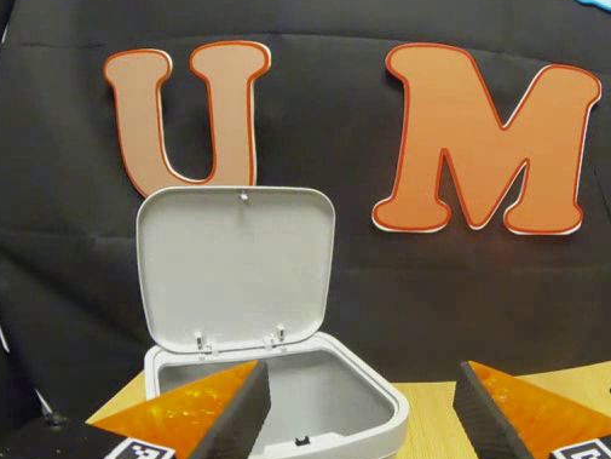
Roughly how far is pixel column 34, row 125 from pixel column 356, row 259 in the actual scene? about 671 millimetres
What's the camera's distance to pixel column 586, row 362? about 679 millimetres
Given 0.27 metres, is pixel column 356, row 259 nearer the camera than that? no
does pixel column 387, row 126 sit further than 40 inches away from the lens no
